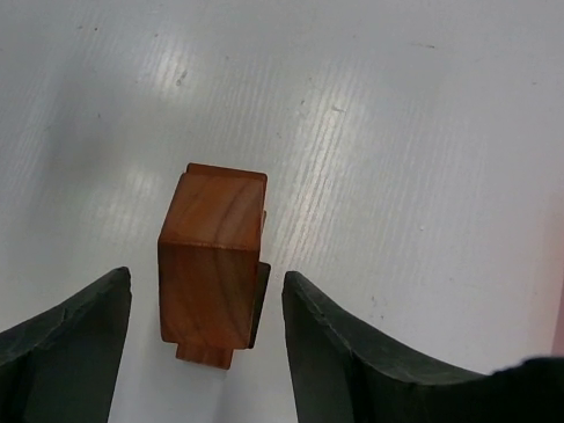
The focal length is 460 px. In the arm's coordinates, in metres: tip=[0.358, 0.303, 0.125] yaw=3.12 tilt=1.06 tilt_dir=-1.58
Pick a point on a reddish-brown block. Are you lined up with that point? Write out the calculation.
Reddish-brown block: pixel (210, 233)
Where the gripper would land if it went straight down: (205, 281)
Error right in the image ≈ 0.003 m
Error up in the image ≈ 0.013 m
Image right, in the arm's axes = (cos(yaw), sin(yaw)) = (cos(3.12), sin(3.12)) = (-1.000, 0.022)
Image up, in the arm's axes = (-sin(yaw), cos(yaw)) = (-0.022, -1.000)
Move = error right × image right + error up × image up = 0.003 × (-1.000, 0.022) + 0.013 × (-0.022, -1.000) = (-0.003, -0.013) m
Target = tip + move = (0.358, 0.303) + (-0.003, -0.013) = (0.355, 0.290) m
Distance to move = √((-0.003)² + (-0.013)²) = 0.013 m
Lined up (within 0.02 m)? 0.013 < 0.02, so yes
